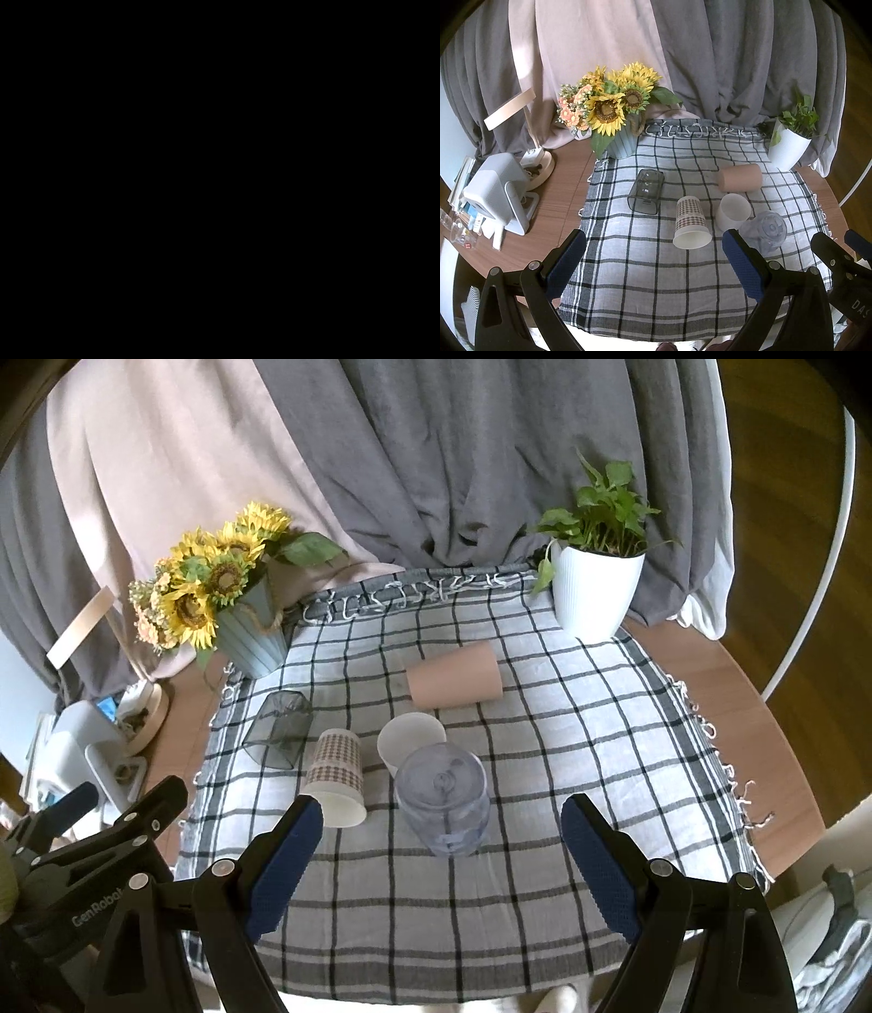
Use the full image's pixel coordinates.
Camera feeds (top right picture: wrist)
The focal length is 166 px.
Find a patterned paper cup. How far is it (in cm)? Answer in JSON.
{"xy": [692, 222], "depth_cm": 28.9}
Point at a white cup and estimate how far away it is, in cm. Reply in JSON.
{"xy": [732, 214], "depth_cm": 29.7}
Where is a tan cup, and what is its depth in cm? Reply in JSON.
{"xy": [741, 177], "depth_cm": 37.2}
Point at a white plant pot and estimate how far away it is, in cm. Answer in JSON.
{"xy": [788, 151], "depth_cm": 39.8}
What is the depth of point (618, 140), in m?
0.450
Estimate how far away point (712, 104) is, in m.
0.506
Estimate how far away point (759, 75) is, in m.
0.346
